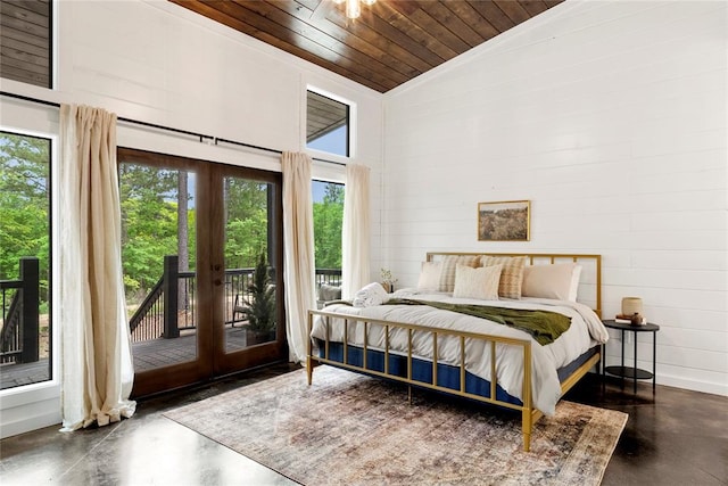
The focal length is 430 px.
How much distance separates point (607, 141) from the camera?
13.8 feet

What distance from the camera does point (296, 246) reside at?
4.50 m

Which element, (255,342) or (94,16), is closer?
(94,16)

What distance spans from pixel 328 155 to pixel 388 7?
168 cm

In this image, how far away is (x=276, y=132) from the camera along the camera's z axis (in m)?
4.45

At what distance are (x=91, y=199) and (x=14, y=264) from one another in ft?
2.13

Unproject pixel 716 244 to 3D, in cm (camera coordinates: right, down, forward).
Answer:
(299, 1, 368)

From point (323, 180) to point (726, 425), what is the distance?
13.7ft

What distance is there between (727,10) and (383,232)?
403 cm

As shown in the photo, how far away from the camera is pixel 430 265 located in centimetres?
491

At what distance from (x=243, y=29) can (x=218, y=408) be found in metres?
3.31

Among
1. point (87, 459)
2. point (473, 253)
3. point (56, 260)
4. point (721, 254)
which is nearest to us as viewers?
point (87, 459)

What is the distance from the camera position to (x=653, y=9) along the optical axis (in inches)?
158

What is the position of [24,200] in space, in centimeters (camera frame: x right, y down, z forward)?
(-230, -29, 294)

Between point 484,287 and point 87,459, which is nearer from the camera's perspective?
point 87,459

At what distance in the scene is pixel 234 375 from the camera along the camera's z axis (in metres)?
4.09

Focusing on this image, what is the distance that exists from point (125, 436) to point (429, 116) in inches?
180

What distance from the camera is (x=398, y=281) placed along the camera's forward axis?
5.79 m

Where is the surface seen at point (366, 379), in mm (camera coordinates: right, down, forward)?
(26, 1231, 3908)

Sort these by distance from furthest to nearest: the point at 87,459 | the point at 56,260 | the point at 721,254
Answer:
the point at 721,254, the point at 56,260, the point at 87,459

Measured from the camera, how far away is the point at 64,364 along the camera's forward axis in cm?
294

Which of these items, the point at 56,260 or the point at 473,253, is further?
the point at 473,253

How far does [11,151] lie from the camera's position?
114 inches
